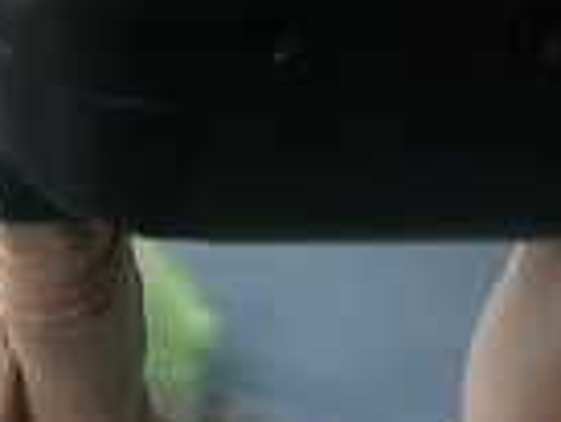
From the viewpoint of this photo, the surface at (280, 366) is 33 in away.
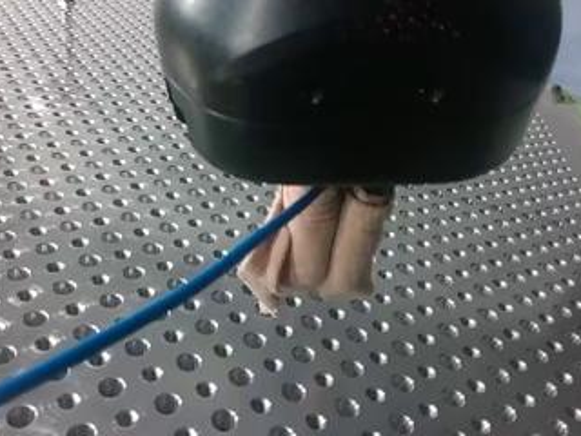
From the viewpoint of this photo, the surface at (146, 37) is 21 in away.
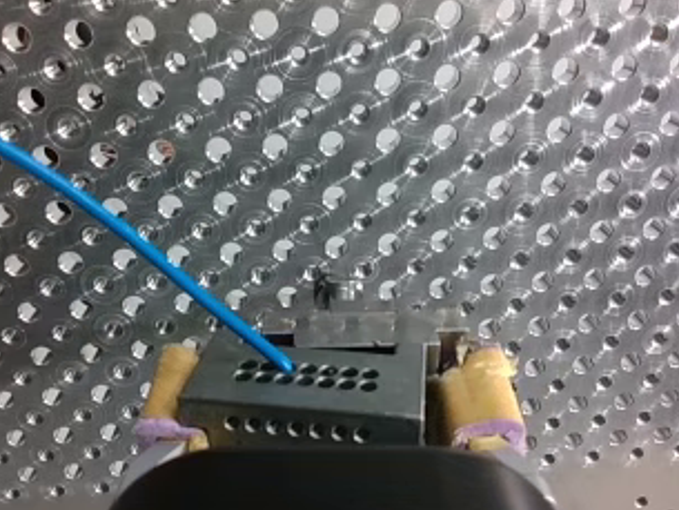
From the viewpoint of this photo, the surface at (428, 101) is 9 in away.
